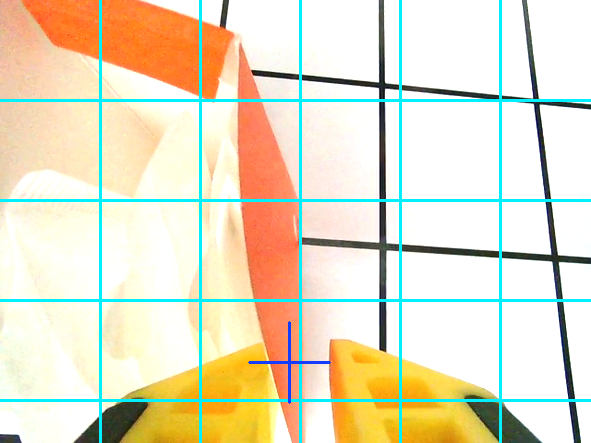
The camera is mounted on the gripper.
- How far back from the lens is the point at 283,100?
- 21.4 centimeters
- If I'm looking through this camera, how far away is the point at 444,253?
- 20.0 centimeters
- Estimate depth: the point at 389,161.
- 21.0 centimeters
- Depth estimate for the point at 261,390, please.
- 6.6 centimeters
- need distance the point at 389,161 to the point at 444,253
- 6.0 centimeters
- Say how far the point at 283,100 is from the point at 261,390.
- 18.0 centimeters
